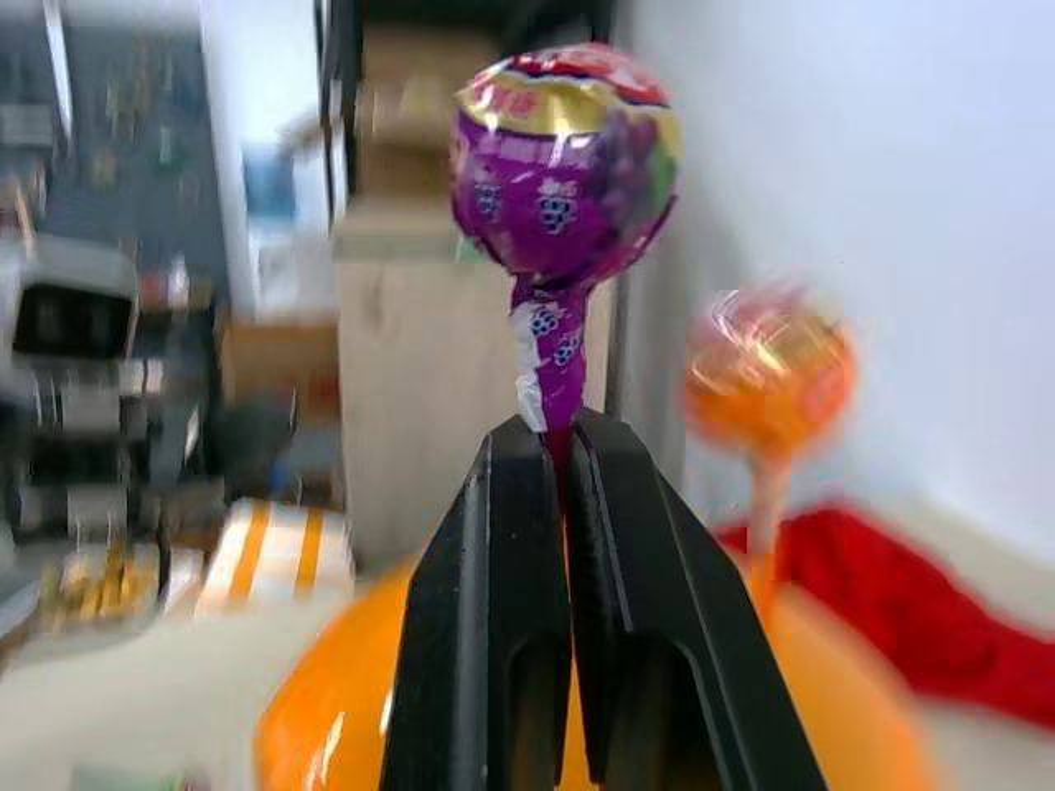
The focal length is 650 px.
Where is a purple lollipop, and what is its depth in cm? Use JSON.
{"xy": [564, 155], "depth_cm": 7.9}
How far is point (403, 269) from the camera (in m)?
0.928
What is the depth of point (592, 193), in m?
0.080
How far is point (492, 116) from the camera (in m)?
0.082
